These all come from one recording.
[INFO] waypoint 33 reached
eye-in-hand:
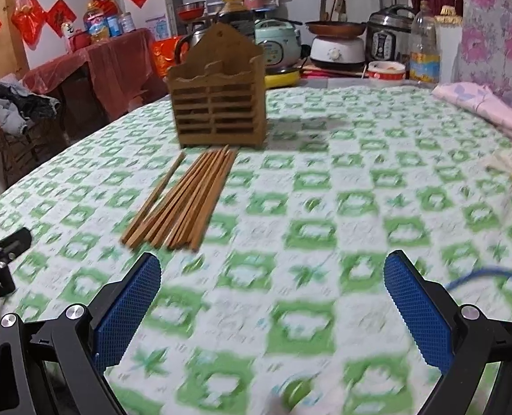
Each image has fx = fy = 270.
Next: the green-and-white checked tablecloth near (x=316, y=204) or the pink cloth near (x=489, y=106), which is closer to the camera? That would be the green-and-white checked tablecloth.
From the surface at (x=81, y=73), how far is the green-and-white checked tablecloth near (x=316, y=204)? 199.3 cm or so.
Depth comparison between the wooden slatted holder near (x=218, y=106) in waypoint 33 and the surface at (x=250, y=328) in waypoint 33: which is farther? It's the wooden slatted holder near (x=218, y=106) in waypoint 33.
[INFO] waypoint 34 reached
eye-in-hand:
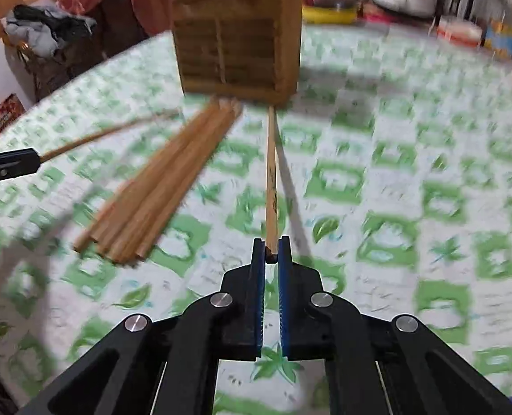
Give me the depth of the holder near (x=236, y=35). Its depth is about 24.7 cm.
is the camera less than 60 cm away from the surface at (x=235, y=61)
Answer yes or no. Yes.
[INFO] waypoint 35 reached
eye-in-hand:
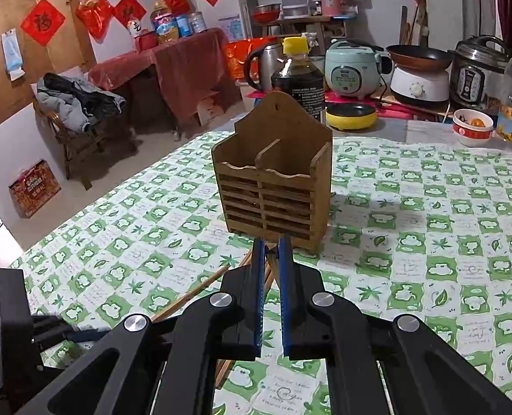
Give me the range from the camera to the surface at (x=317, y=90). Looks like 32.7 cm.
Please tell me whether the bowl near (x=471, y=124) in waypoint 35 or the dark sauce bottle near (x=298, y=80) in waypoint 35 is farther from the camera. It's the bowl.
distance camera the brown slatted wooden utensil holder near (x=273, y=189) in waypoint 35 About 33.6 cm.
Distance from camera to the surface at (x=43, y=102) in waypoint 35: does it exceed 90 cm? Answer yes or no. Yes.
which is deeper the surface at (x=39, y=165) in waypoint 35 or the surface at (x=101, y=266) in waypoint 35 the surface at (x=39, y=165) in waypoint 35
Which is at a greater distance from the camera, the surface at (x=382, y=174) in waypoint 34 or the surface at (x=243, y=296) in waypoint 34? The farther one is the surface at (x=382, y=174) in waypoint 34.
